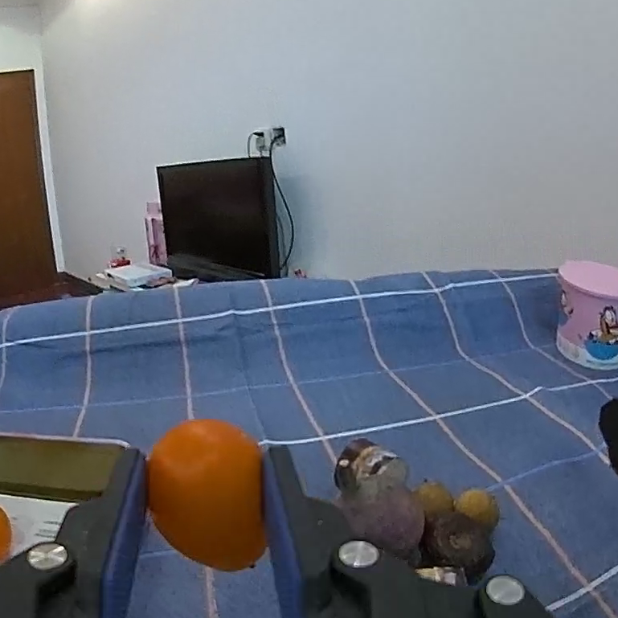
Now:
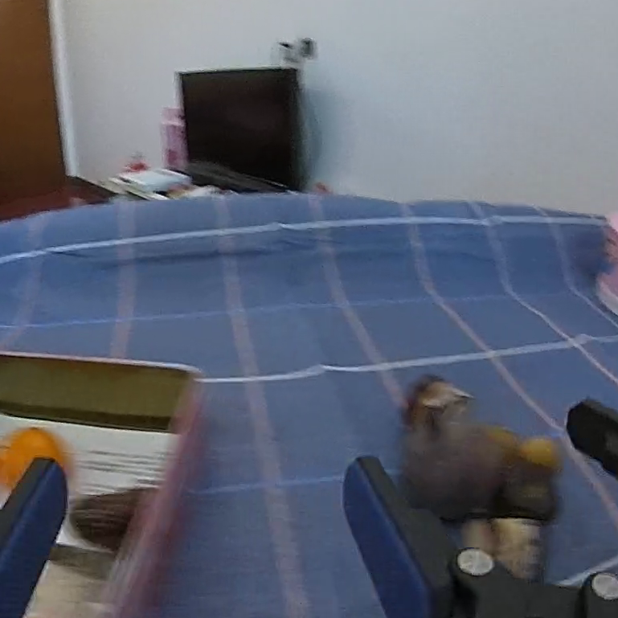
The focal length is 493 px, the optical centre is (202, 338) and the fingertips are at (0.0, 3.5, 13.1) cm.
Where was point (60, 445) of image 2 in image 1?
[7, 514]
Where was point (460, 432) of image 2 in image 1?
[375, 489]
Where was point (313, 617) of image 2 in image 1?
out of view
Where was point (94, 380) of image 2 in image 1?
[48, 458]
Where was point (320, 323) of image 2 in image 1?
[266, 402]
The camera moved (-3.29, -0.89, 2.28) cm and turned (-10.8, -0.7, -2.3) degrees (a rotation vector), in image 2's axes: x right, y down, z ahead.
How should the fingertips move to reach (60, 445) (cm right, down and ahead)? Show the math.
Same point in image 1: (7, 514)
Lens distortion: too large to triangulate
Depth ≈ 23.2 cm
Right of the camera ≈ -7.0 cm
Down from the camera ≈ 5.3 cm
Offset = (right, down, depth) - fingertips = (-7.0, 5.3, 23.2) - (0.0, 3.5, 13.1) = (-7.0, 1.8, 10.1) cm
Would closing now pinch that exact spot? no
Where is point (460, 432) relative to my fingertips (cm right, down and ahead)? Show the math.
Same point in image 1: (375, 489)
Lens distortion: too large to triangulate
Depth ≈ 19.1 cm
Right of the camera ≈ 11.2 cm
Down from the camera ≈ 4.1 cm
Offset = (right, down, depth) - fingertips = (11.2, 4.1, 19.1) - (0.0, 3.5, 13.1) = (11.2, 0.6, 6.0) cm
Would closing now pinch that exact spot? no
